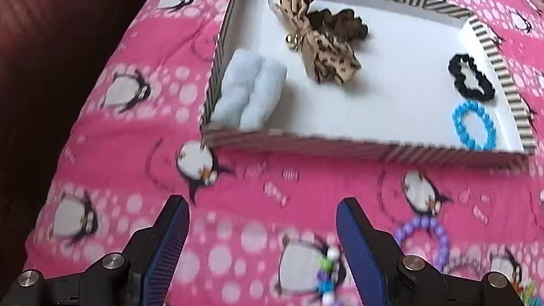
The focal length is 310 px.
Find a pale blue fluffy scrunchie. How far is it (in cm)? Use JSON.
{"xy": [251, 94], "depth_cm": 23.3}
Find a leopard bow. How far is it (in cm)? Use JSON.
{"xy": [312, 35], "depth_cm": 29.6}
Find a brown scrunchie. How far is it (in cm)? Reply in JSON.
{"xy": [340, 25], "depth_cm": 30.4}
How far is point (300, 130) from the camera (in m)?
0.26
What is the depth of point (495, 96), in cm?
28.5
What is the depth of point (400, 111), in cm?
27.5
